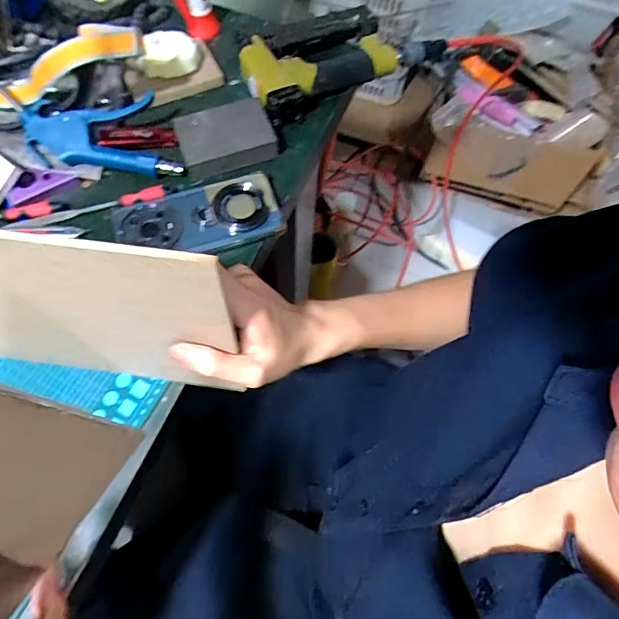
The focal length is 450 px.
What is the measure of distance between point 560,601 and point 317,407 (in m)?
0.41

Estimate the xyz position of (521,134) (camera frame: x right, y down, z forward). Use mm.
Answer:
(476, -395, 1023)

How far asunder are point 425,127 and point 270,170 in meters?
0.82

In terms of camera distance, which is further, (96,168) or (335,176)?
(335,176)

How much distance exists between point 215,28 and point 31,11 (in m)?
0.22

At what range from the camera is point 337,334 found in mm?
370

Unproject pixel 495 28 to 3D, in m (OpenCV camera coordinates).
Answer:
(0.398, -0.603, 0.970)

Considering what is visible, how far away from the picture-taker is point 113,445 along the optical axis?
276 millimetres

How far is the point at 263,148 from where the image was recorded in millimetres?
469

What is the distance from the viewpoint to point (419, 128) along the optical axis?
116.3 cm

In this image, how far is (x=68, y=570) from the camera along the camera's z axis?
0.32 meters

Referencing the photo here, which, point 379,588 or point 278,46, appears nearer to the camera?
point 379,588

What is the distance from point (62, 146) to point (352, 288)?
43.89 inches

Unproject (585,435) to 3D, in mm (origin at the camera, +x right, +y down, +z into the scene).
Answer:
(114, 52, 190)

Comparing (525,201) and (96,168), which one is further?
(525,201)

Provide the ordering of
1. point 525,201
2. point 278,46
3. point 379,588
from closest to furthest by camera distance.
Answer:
point 379,588 < point 278,46 < point 525,201

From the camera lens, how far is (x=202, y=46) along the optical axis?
1.783 feet

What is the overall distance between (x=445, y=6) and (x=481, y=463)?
112.9 centimetres

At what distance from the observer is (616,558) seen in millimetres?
174

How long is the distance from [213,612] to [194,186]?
0.46 m

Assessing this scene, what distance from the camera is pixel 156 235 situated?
16.93 inches

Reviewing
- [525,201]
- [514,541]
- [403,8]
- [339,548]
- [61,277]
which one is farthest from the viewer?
[525,201]

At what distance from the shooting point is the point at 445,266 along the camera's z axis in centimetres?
129.0
